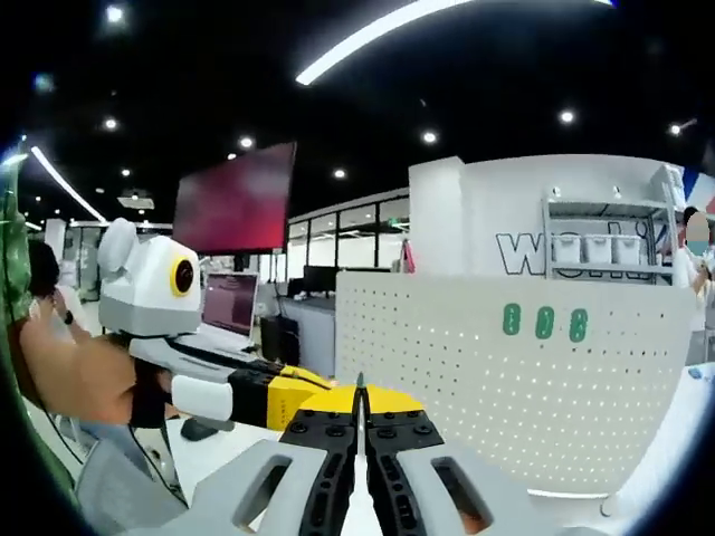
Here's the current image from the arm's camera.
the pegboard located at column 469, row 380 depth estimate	31.7 centimeters
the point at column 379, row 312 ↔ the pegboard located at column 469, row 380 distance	21.0 centimeters
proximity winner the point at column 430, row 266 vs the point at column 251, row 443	the point at column 251, row 443
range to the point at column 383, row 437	6.5 centimeters
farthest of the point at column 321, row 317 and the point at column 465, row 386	the point at column 321, row 317
